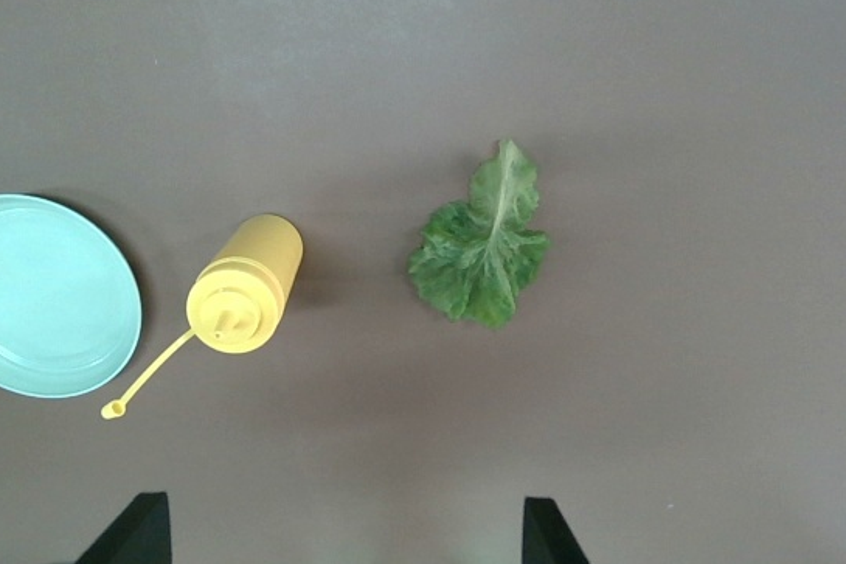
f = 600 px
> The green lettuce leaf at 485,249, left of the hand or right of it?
right
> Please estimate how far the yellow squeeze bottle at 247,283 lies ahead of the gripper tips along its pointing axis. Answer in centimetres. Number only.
24.0
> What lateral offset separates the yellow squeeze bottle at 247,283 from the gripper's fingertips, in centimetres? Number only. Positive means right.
-8.2
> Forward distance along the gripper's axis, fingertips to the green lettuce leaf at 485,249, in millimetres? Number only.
386
